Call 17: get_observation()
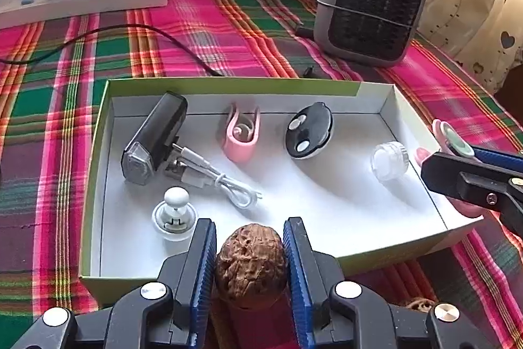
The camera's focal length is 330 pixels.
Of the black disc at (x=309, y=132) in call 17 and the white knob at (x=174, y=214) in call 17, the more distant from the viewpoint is the black disc.
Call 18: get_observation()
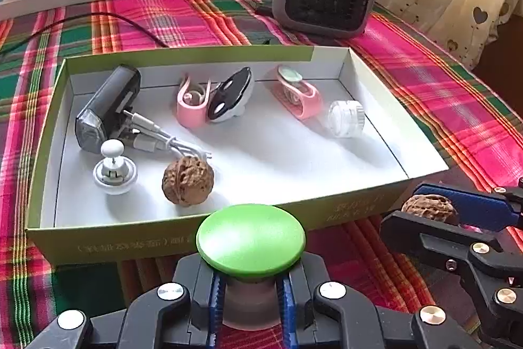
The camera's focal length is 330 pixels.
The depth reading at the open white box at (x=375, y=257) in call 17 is 16 cm.
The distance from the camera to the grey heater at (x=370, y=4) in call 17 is 31 cm.
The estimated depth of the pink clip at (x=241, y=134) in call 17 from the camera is 23 cm.
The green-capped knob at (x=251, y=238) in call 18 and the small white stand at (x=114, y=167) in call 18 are 10 cm apart.
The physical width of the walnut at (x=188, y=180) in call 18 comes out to 3 cm.
